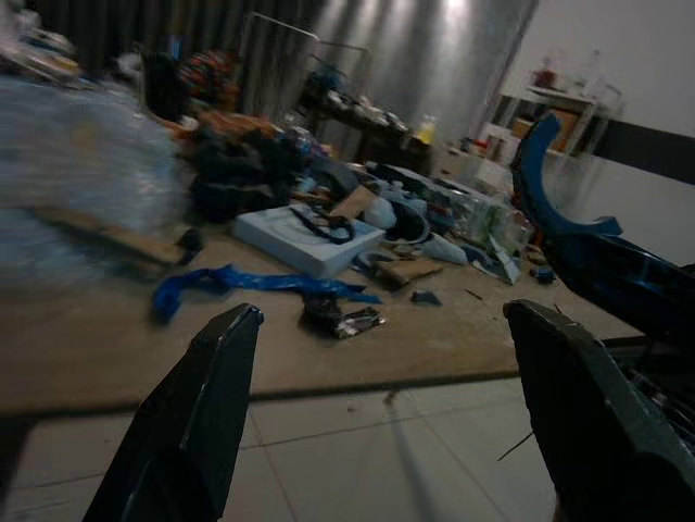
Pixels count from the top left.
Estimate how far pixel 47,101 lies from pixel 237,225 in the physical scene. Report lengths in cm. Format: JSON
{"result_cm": 19.2}
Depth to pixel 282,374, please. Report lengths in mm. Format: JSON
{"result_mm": 278}
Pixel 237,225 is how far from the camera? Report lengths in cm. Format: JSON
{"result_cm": 45.0}
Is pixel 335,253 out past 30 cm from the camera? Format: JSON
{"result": true}
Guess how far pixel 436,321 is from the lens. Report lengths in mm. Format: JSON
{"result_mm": 425}
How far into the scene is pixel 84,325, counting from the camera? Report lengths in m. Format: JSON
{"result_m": 0.257}
